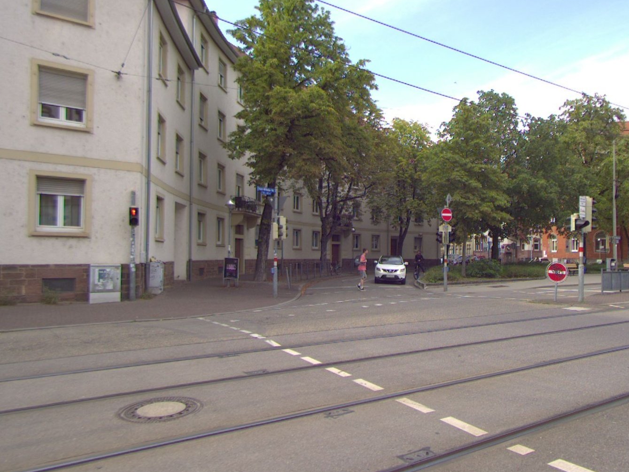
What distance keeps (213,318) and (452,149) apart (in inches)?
882

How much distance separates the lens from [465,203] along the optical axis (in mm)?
29305

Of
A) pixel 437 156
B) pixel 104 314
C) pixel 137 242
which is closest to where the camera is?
pixel 104 314

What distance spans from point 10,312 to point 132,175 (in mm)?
4977

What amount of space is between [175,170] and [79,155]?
23.0ft

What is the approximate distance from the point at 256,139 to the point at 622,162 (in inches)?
1296

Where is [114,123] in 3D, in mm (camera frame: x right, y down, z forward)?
(-6036, -3290, 14957)

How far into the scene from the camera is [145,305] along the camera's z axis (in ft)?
45.3

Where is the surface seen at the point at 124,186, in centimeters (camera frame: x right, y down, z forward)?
(-581, -145, 1506)

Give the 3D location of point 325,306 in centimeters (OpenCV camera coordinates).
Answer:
(33, 196, 1336)

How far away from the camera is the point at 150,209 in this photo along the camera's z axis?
1760 centimetres

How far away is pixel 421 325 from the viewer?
9.52 m

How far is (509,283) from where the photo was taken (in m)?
23.9

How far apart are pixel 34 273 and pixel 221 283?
318 inches

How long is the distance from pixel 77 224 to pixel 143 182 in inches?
101

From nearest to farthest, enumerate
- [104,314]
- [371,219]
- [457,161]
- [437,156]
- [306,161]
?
[104,314] < [306,161] < [457,161] < [437,156] < [371,219]

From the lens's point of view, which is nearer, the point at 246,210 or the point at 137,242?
the point at 137,242

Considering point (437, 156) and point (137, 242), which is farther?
point (437, 156)

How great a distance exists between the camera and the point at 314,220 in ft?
139

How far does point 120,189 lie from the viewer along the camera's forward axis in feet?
49.3

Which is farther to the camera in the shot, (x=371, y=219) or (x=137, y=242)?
(x=371, y=219)

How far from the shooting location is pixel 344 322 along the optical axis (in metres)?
9.83

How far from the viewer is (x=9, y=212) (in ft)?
45.0
